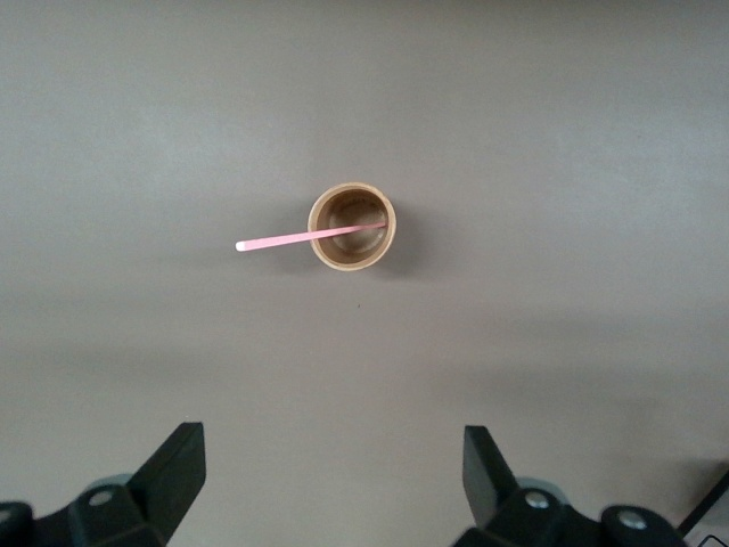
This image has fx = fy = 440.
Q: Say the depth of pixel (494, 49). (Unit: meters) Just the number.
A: 0.51
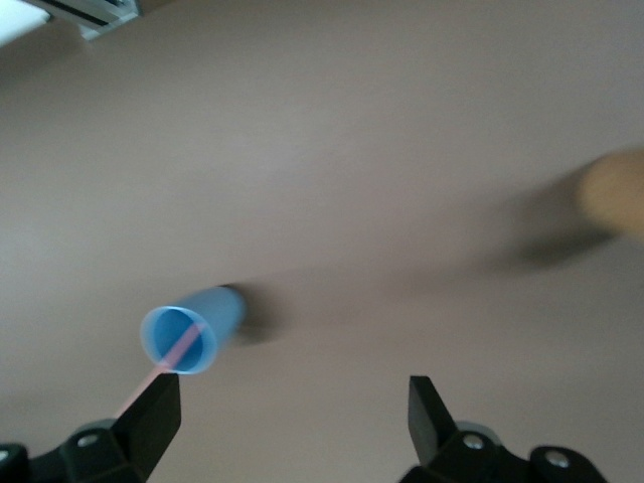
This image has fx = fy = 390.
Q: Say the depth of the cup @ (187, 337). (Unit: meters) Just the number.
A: 0.47
